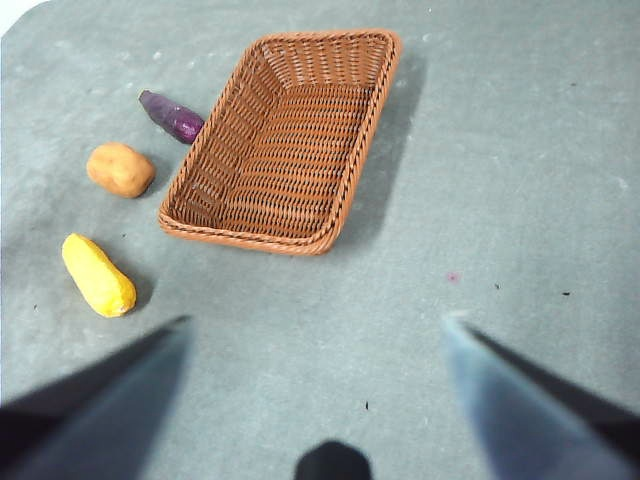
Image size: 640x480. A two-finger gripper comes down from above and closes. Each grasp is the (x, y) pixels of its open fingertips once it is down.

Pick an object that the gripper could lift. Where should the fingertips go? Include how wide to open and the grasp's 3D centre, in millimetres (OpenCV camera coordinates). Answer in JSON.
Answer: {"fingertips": [[97, 196], [152, 151]], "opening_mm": 82, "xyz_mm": [-242, -78, 542]}

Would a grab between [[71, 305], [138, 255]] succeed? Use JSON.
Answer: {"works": true}

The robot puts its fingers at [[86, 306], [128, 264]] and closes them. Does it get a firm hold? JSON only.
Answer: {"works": true}

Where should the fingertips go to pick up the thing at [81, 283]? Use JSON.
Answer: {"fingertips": [[81, 299], [125, 258]]}

